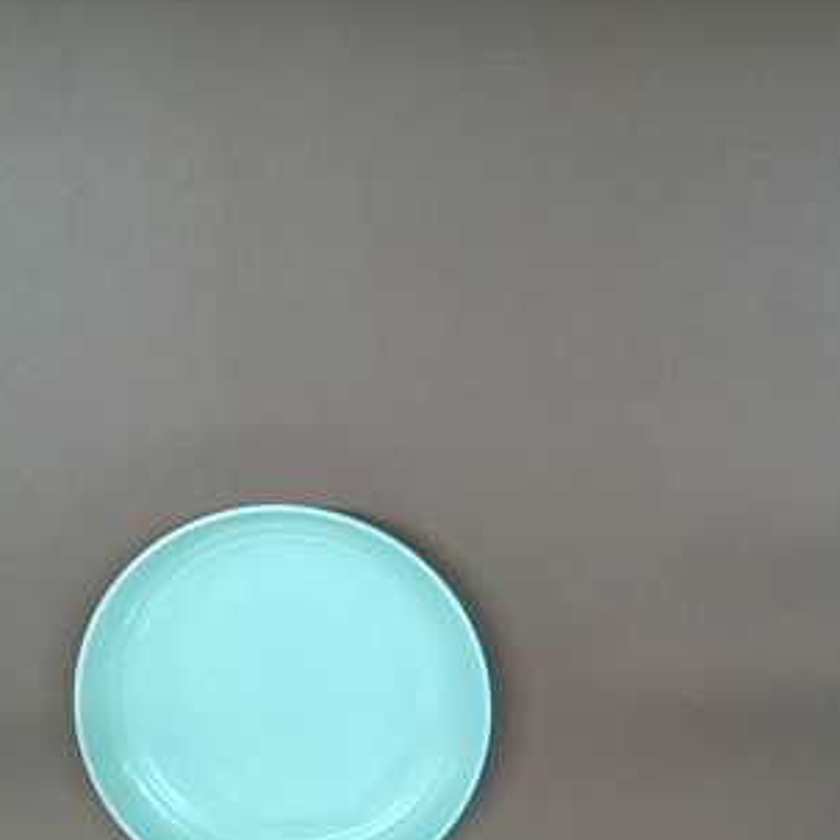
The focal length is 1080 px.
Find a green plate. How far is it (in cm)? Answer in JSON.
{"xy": [286, 702], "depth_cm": 53.1}
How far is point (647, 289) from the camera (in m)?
0.50
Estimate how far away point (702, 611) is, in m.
0.53
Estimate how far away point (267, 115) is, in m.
0.49
